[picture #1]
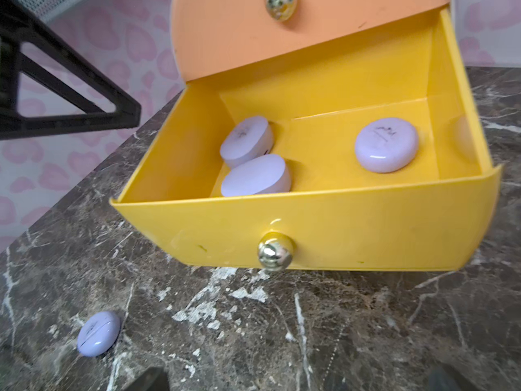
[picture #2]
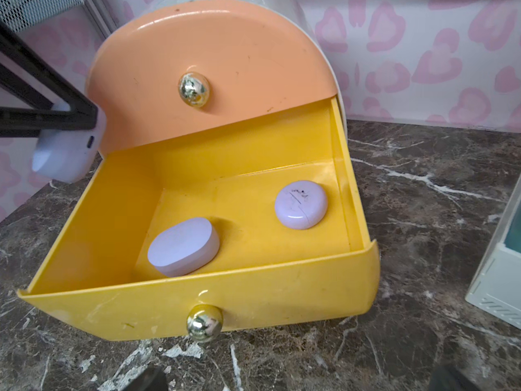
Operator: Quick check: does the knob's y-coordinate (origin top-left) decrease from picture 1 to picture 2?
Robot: no
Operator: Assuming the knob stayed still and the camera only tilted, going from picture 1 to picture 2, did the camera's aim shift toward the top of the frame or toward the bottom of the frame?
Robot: toward the top of the frame
